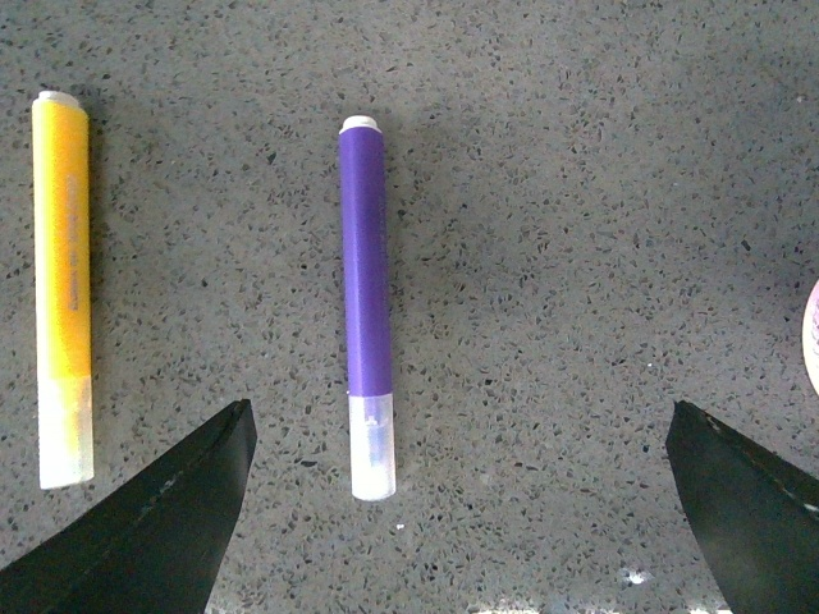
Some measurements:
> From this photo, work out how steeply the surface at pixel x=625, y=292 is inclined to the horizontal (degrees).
0
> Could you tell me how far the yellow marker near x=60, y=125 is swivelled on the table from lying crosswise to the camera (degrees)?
88
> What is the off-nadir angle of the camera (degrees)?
6
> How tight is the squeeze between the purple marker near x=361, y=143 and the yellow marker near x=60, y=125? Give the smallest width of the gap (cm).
8.6
